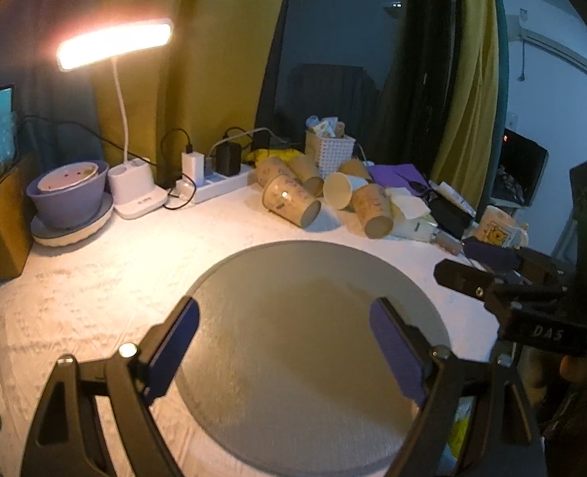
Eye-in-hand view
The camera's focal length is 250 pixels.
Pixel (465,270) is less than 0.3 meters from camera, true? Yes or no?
yes
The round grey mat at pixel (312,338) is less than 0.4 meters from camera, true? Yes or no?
yes
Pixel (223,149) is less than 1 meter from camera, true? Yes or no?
yes
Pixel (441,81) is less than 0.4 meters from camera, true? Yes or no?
no
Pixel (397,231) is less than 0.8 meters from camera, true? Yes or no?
yes
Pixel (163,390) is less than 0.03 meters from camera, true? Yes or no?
no
